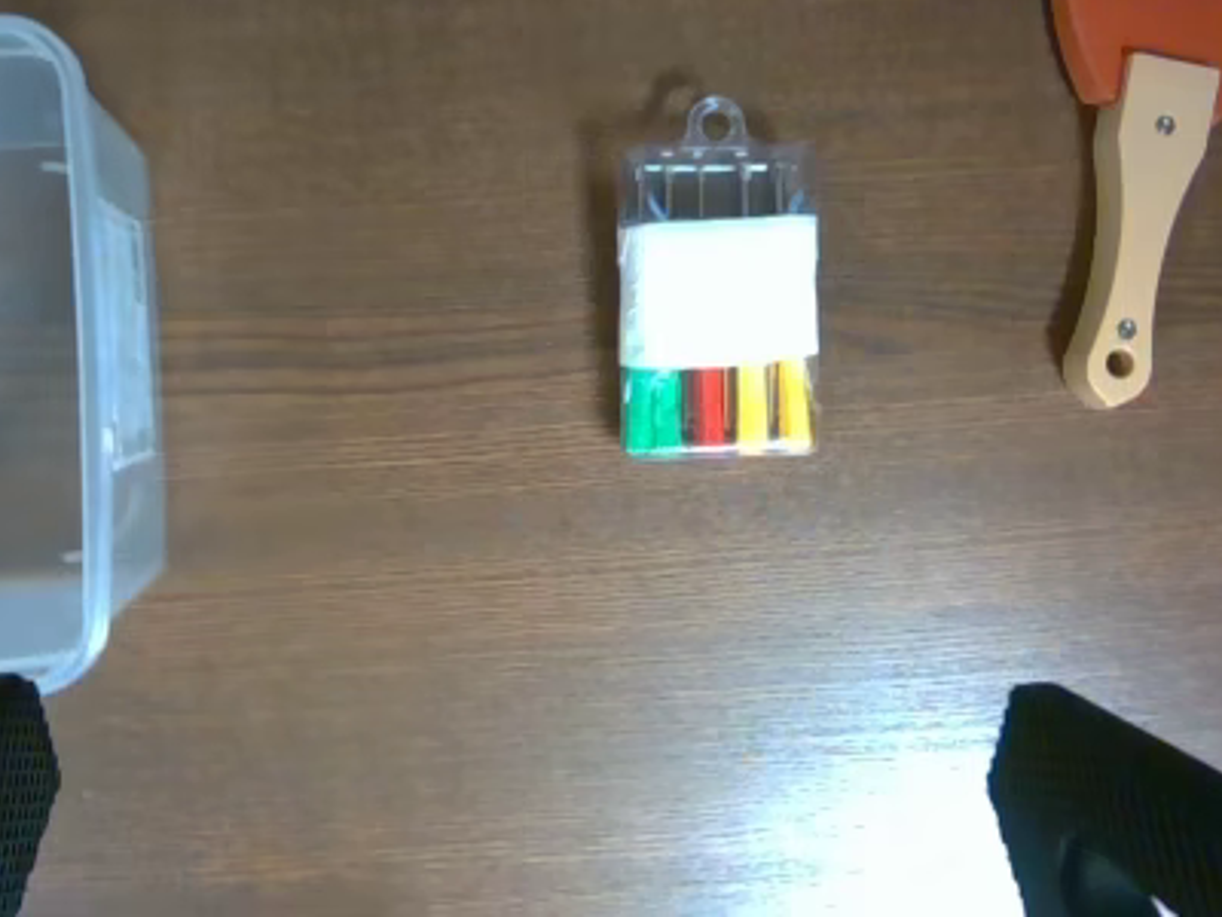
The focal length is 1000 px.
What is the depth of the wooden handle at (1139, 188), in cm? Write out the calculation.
Physical span ≈ 13.0 cm
Edge pixels: (1091, 404), (1168, 61)
Span in pixels = √((1168 − 1091)² + (404 − 61)²) = 352 px
Distance = focal length × physical span / span in pixels = 1000 × 13.0 / 352 = 36.9 cm
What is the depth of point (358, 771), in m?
0.368
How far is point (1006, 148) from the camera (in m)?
0.377
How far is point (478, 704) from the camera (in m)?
0.370
